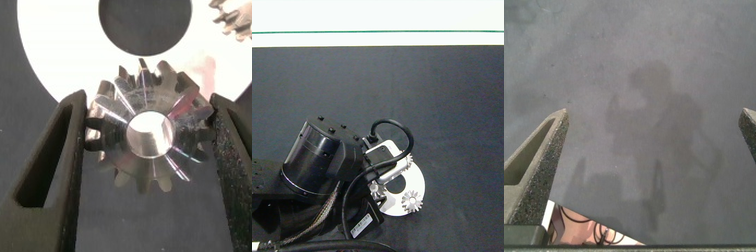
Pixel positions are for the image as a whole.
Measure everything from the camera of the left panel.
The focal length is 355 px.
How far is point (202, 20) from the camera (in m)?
0.189
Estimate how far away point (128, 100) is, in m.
0.107
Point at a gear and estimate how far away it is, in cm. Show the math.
Pixel: (148, 132)
Endpoints: (106, 163), (198, 87)
Size in the image = sqrt((198 - 106)^2 + (163 - 87)^2) = 119 px
Actual size: about 3.8 cm
Distance = focal length * actual size / size in the image = 355 * 3.8 / 119 = 11.3 cm
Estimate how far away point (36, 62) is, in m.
0.192
